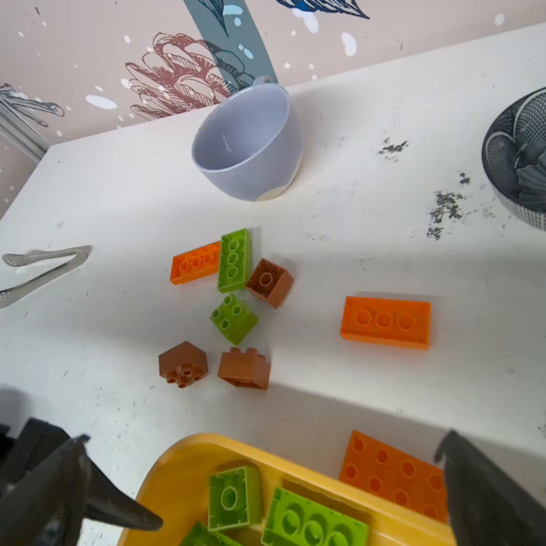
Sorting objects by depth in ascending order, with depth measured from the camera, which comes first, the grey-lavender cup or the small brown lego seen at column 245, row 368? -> the small brown lego
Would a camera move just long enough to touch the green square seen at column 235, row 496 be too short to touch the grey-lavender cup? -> yes
